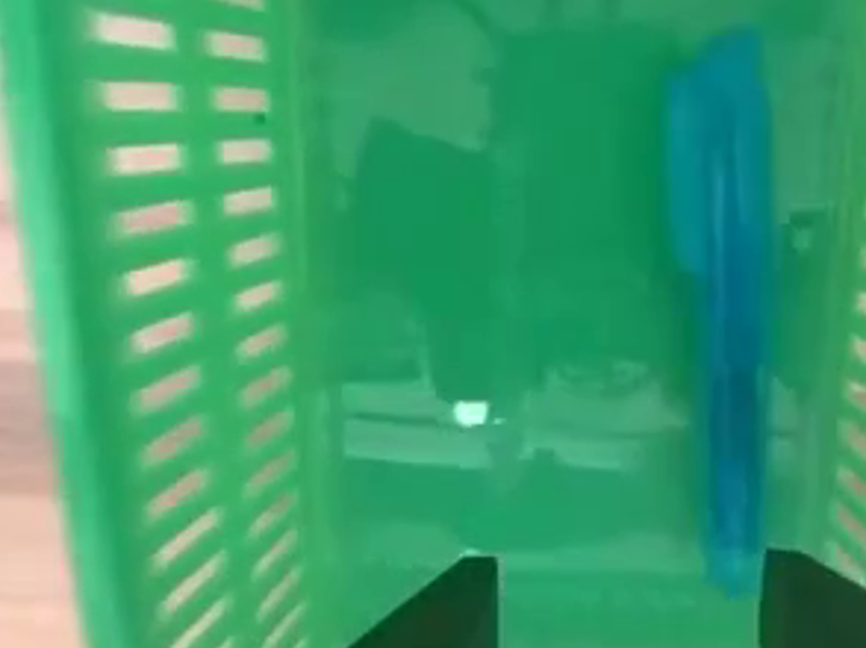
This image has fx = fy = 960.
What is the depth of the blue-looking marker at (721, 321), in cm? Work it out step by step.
Physical span ≈ 9.1 cm
Edges: (714, 40), (729, 591)
Span in the image = √((729 - 714)² + (591 - 40)²) = 551 px
Depth = focal length × physical span / span in the image = 960 × 9.1 / 551 = 15.9 cm
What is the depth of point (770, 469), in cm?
16.5
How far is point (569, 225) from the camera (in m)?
0.15
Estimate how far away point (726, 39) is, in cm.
14.3
